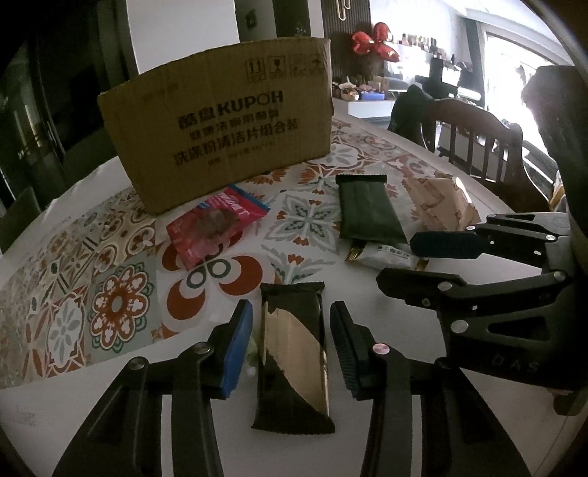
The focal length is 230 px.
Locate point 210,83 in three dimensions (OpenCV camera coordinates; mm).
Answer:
(-69, -143, 146)

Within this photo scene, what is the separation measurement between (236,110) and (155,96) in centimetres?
7.8

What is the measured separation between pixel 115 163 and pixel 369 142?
572 millimetres

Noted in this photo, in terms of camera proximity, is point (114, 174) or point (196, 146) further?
point (114, 174)

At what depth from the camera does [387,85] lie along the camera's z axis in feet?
6.188

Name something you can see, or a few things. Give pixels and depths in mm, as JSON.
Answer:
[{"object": "patterned tile-print mat", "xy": [110, 304], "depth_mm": 145}]

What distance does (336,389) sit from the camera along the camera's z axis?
100 mm

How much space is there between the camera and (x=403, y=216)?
0.181 m

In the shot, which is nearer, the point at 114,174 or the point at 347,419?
the point at 347,419

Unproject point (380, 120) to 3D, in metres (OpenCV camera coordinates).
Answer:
(0.991, -1.427, 2.063)

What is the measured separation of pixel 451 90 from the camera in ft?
6.654

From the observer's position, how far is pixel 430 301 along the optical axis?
9.0 cm

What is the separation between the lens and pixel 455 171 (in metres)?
0.226

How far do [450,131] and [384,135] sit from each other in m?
1.705

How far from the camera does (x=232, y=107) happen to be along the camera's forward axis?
0.173m

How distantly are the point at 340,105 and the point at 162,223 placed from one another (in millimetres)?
2274

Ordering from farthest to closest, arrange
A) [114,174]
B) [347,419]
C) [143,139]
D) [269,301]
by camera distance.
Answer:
1. [114,174]
2. [143,139]
3. [269,301]
4. [347,419]

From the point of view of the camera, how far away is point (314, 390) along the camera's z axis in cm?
9.2
